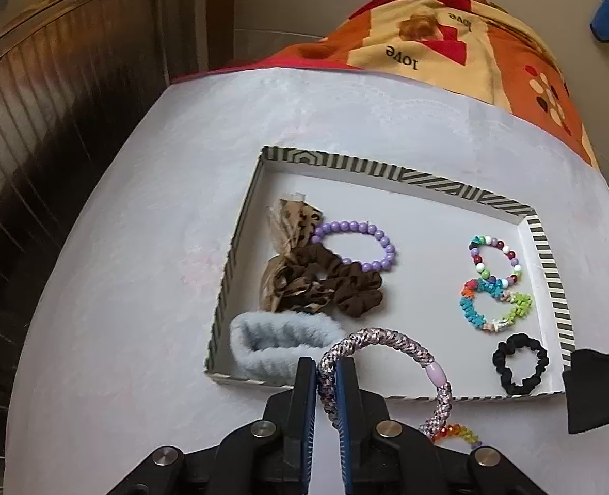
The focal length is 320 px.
**Question:** So how far away from us is the orange blanket @ x=457, y=32 in this picture in inches? Round it.
**Answer:** 18 in

**Question:** Between the tray @ x=369, y=166 and the table @ x=121, y=301, what's closest to the camera?
**Answer:** the table

**Question:** Estimate the distance from the camera to the black scrunchie @ x=521, y=363. [inches] Round it.
**Answer:** 9 in

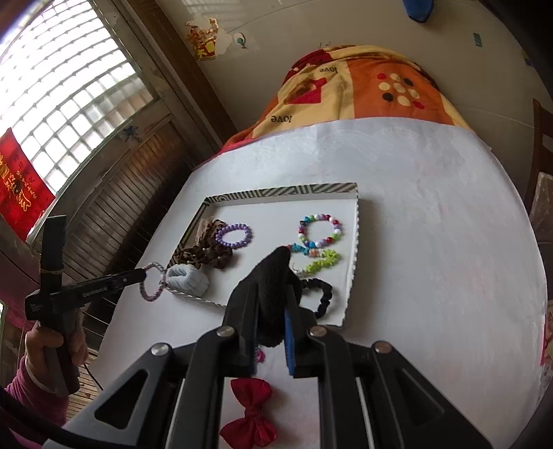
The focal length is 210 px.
**Question:** So how far away from us is the spot at x=260, y=57 in this picture in inches? Round it.
**Answer:** 21 in

**Question:** Between the red bow @ x=251, y=411 and the spot at x=426, y=115, what's closest to the camera?
**Answer:** the red bow @ x=251, y=411

**Question:** Estimate the distance from the camera to the spot at x=208, y=105. [inches] Round it.
**Answer:** 29 in

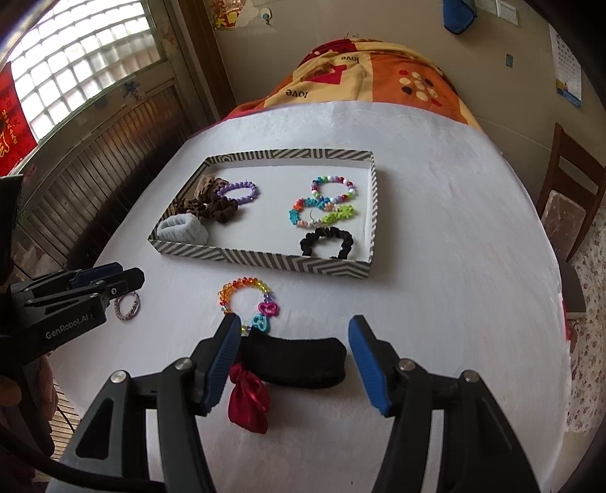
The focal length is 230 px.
**Question:** So how far away from us is the orange patterned blanket @ x=360, y=68 in this picture in inches? Round it.
**Answer:** 18 in

**Question:** Between the red scrunchie @ x=248, y=398 and the striped tray @ x=265, y=260, what's closest to the camera?
**Answer:** the red scrunchie

**Question:** Estimate the distance from the camera to the spot at x=407, y=321. [inches] Round it.
**Answer:** 9 in

